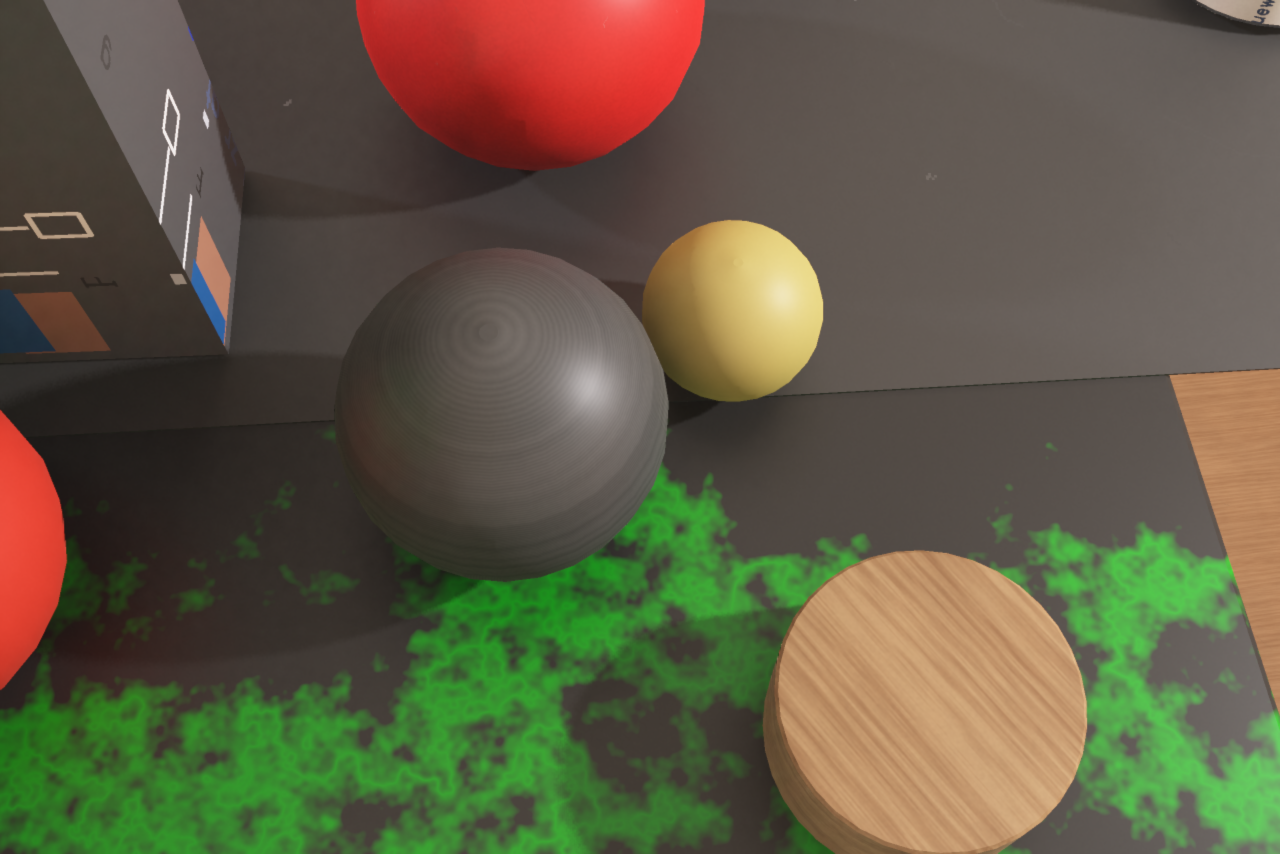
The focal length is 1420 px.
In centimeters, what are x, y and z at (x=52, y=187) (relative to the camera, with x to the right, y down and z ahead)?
(-11.1, -4.5, 26.8)

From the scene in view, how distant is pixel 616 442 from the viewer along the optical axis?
26.2 centimetres

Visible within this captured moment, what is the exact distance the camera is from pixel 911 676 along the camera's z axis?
270 mm

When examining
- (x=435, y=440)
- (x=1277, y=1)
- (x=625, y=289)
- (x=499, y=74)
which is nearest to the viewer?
(x=435, y=440)

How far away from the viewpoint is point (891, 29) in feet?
1.226

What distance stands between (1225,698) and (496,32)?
20.6 cm

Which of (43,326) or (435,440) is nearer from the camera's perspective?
(435,440)

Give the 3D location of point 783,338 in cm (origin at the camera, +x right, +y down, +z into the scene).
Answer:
(3.0, -1.9, 29.7)

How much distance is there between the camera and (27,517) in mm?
264

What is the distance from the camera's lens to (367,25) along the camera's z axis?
315mm

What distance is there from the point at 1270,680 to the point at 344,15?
1.059m

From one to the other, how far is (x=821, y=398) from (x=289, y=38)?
0.557 ft

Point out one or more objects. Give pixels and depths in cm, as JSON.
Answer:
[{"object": "cylinder", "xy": [923, 709], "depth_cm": 26.7}]

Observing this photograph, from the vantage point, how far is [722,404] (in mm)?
326

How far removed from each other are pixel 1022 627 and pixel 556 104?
0.477 feet

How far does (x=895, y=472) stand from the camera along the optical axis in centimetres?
31.8

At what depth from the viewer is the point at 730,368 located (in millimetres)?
298

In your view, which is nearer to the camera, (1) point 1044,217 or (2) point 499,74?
(2) point 499,74
